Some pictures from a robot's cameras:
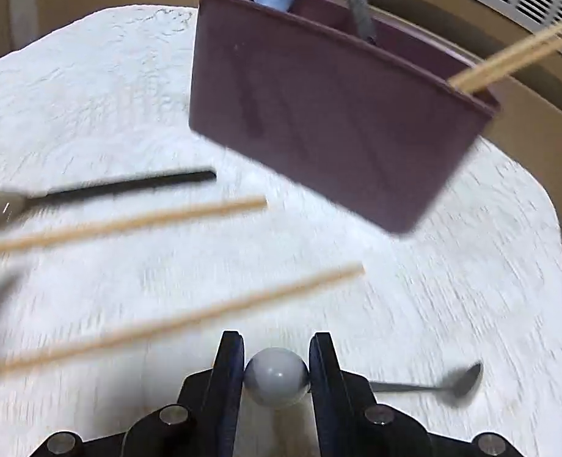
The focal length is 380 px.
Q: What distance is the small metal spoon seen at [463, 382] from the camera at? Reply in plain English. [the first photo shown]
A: Around 18 cm.
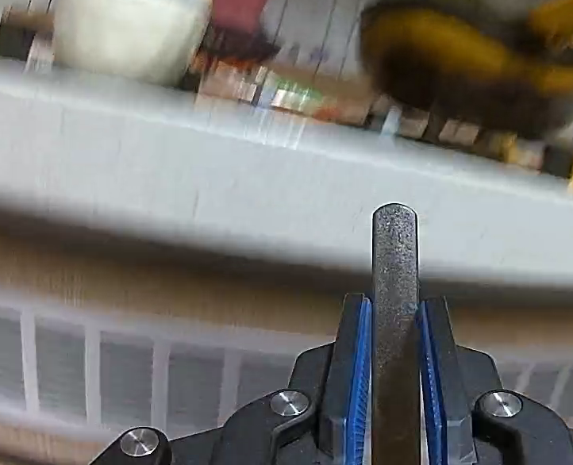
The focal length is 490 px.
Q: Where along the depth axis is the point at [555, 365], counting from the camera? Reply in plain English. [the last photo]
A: It's roughly 29 cm from the lens.
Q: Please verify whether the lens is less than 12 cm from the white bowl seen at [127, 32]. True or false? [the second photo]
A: false
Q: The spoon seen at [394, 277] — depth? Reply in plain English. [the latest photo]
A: That's 12 cm.
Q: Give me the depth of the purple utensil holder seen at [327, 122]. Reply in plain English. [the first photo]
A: Around 21 cm.
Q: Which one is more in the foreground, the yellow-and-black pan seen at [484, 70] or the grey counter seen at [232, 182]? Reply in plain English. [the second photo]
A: the grey counter
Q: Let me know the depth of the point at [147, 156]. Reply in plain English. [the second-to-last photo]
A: About 24 cm.
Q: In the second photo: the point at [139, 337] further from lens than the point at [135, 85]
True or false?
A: false
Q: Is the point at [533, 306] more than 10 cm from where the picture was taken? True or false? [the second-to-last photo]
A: true
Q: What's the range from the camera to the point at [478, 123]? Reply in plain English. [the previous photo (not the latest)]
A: Close to 17 cm.
